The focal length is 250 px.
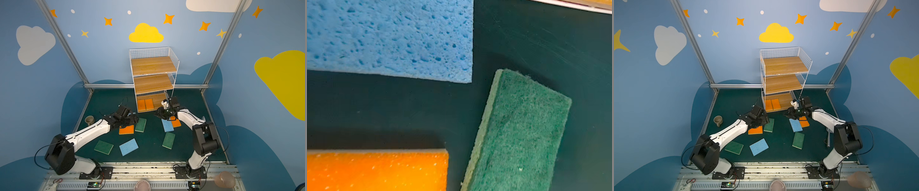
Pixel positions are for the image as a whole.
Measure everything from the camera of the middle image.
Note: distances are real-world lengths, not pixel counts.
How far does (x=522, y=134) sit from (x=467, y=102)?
5.0 centimetres

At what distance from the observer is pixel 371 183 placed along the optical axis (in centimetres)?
17.7

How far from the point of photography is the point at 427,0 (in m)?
0.186

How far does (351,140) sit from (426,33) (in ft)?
0.274

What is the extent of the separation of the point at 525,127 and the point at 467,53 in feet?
0.229

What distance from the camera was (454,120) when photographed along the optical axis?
8.03 inches

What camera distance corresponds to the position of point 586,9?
0.230 metres

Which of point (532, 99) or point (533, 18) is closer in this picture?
point (532, 99)

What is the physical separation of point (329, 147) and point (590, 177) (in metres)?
0.224

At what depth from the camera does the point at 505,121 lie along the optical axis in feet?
0.627

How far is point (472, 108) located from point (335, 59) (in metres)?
0.094

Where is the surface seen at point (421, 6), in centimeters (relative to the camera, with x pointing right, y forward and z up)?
(-2.3, 18.6, 5.7)

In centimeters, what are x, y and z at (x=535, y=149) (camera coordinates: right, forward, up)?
(6.2, 19.6, -4.2)

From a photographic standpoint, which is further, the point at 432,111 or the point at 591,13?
the point at 591,13

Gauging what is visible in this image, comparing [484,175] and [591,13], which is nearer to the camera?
[484,175]

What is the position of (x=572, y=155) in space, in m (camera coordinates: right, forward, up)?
(0.111, 0.227, -0.057)

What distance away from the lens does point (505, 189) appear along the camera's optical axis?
0.626 ft

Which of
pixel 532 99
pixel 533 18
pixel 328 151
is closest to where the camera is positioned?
pixel 328 151

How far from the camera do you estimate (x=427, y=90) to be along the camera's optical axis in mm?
200

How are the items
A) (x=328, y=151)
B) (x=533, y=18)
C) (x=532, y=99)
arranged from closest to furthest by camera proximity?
(x=328, y=151) → (x=532, y=99) → (x=533, y=18)

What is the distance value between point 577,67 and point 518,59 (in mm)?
66

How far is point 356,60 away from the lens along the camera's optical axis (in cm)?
17.9

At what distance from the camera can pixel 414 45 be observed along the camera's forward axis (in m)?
0.185
